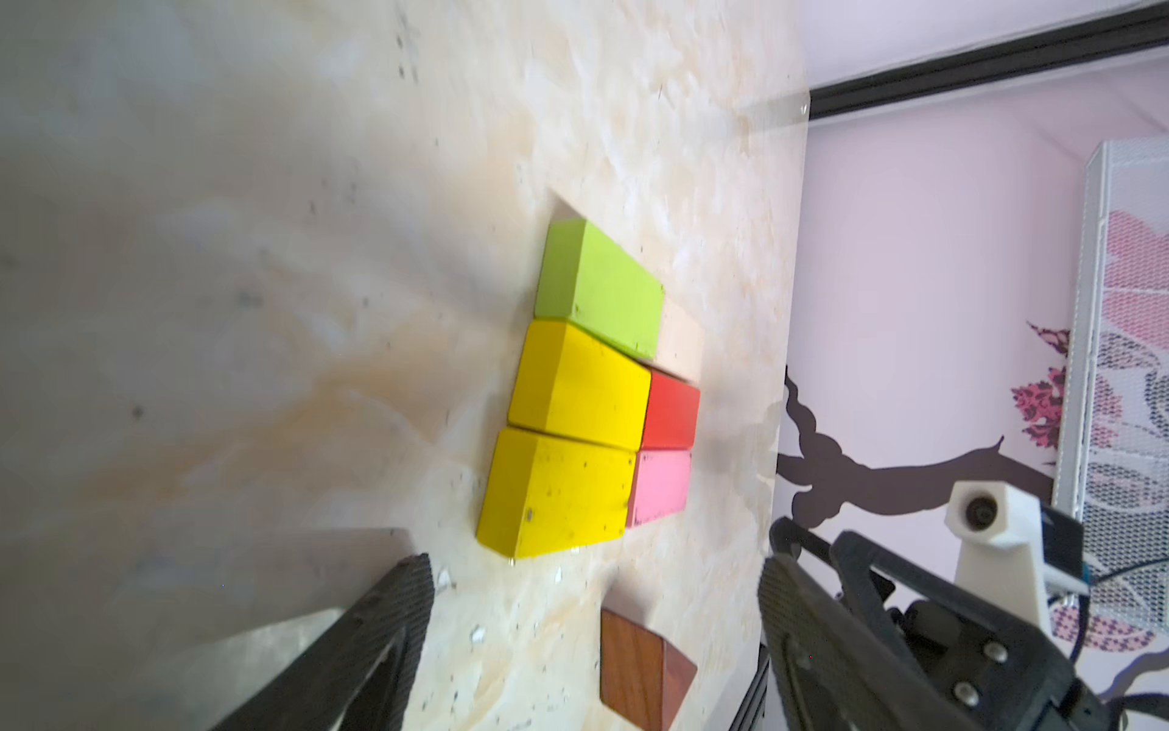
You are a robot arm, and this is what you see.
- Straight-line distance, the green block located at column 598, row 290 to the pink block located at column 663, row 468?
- ~89 millimetres
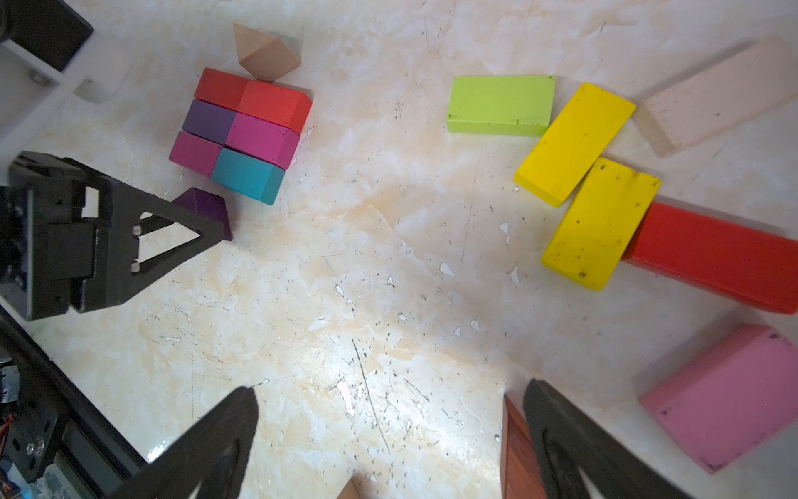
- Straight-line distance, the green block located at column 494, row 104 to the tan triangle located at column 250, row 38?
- ~204 millimetres
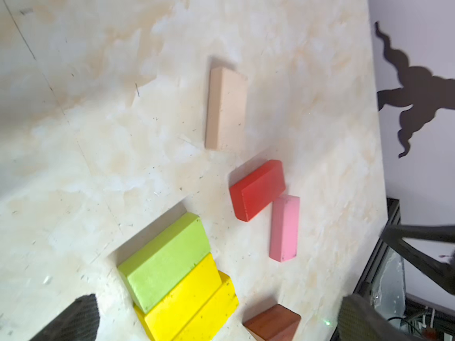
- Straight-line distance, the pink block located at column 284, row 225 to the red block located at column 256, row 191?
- ~62 millimetres
